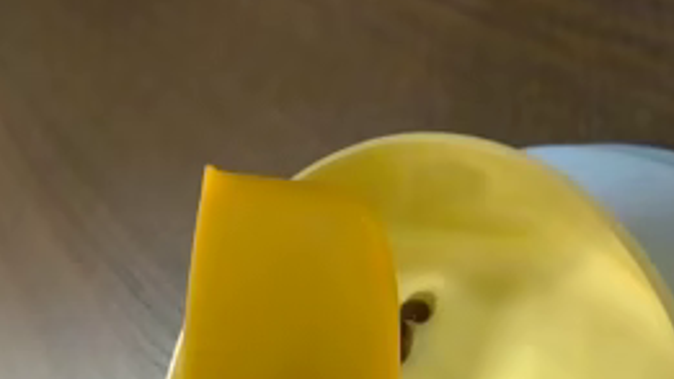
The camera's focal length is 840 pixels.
Q: Along the viewing direction, how far away is pixel [132, 29], in inches?
A: 16.7 inches
Q: Depth of pixel [55, 171] minus depth of pixel [104, 372], in inches?
A: 3.3 inches
Q: How far apart are pixel [76, 186] and pixel [132, 29] in real space, point to point, in inches?
A: 3.4 inches
Q: Say the depth of pixel [670, 34]. Measure in inches.
A: 8.9 inches
Q: For this image, determine the depth of pixel [231, 117]. Measure in inches.
A: 13.6 inches
